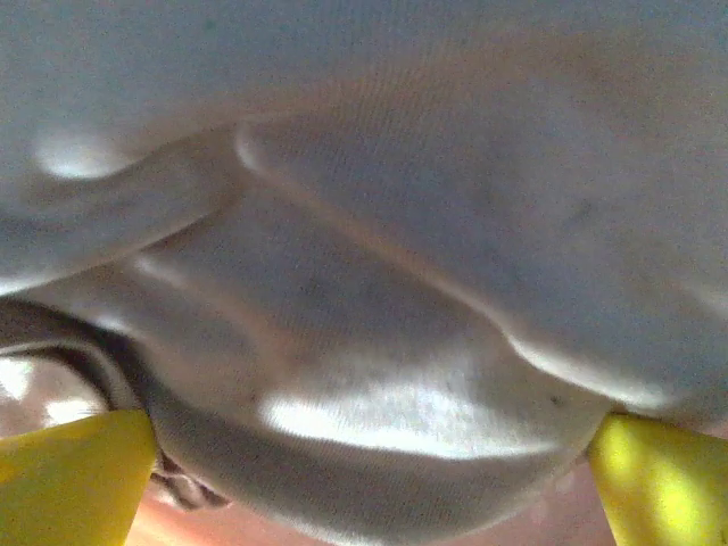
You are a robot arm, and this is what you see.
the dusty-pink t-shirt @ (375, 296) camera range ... 86 mm.
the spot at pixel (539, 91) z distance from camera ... 75 mm.
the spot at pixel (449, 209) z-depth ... 80 mm.
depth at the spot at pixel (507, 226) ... 79 mm.
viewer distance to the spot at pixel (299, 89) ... 72 mm.
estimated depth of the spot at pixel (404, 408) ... 88 mm.
